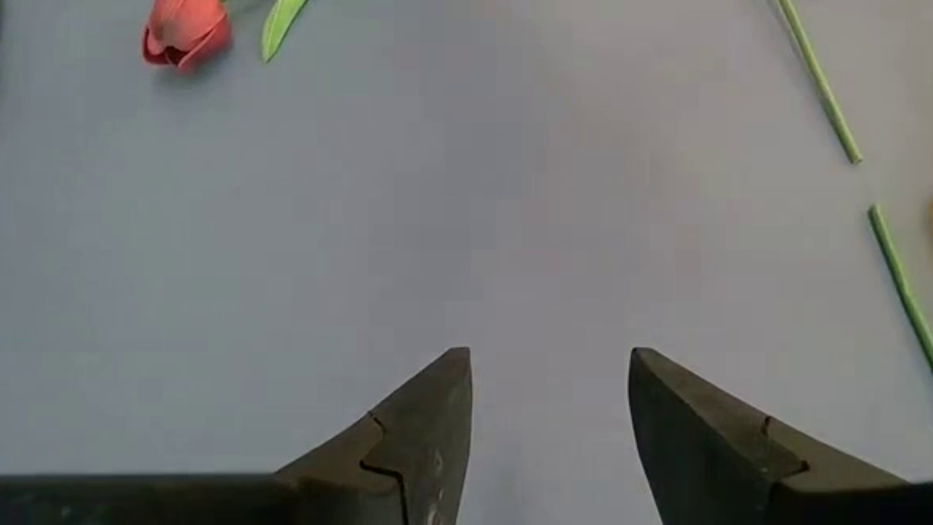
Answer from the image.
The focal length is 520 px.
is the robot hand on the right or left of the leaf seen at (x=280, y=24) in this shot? right
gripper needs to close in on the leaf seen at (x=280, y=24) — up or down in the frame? up
